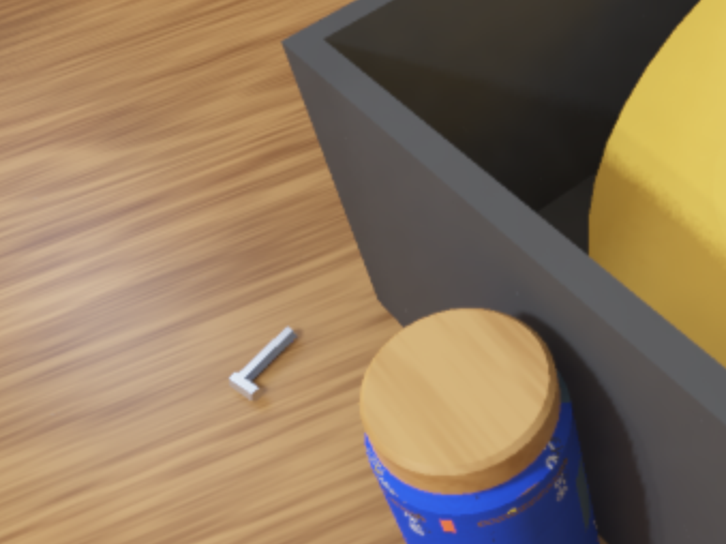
Input: What is the depth value of the hex key located at (260, 365)?
Output: I'd estimate 55.9 centimeters.
Input: Please tell me whether the jar located at (487, 485) or point (67, 422) is farther from the camera.
Output: Point (67, 422) is the more distant one.
Input: How far off is point (624, 232) from whoever took this picture?
Output: 44.5 centimeters.
Input: I'd like the distance from the camera to point (395, 63).
Output: Approximately 47.4 centimeters.
Input: If I drew a straight line from the jar located at (487, 485) to point (395, 63), how long would it be?
Output: Just about 21.3 centimeters.
Input: At what distance from the camera does point (679, 210) appear?
Output: Estimated at 43.6 centimeters.
Input: Is point (485, 431) in front of point (273, 18), as seen from the camera? True or false?
Output: true
